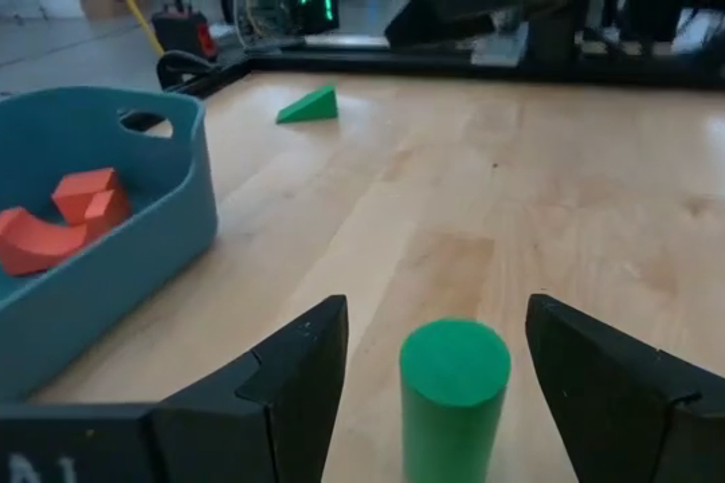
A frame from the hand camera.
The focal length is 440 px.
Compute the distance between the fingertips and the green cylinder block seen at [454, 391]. The fingertips are 1.8 centimetres from the green cylinder block seen at [454, 391].
